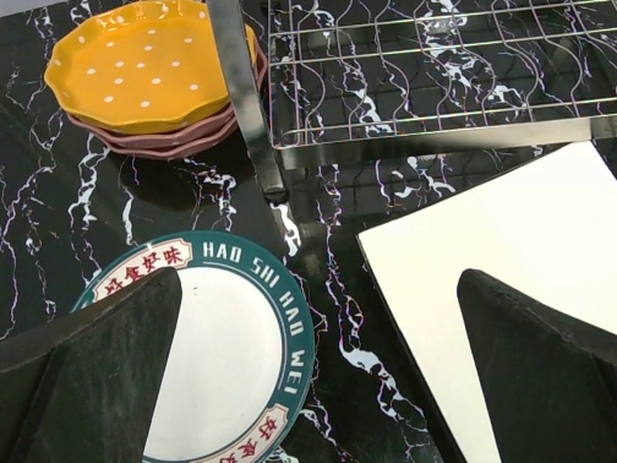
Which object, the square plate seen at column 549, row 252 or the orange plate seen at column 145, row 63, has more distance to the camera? The orange plate, it's more distant.
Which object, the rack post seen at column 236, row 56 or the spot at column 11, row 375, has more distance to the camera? The rack post seen at column 236, row 56, it's more distant.
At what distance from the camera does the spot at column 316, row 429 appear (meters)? I'd say 0.349 meters.
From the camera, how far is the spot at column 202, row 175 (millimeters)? 461 millimeters.
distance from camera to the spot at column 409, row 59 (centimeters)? Close to 49.6 centimeters.
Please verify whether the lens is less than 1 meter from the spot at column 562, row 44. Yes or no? Yes.
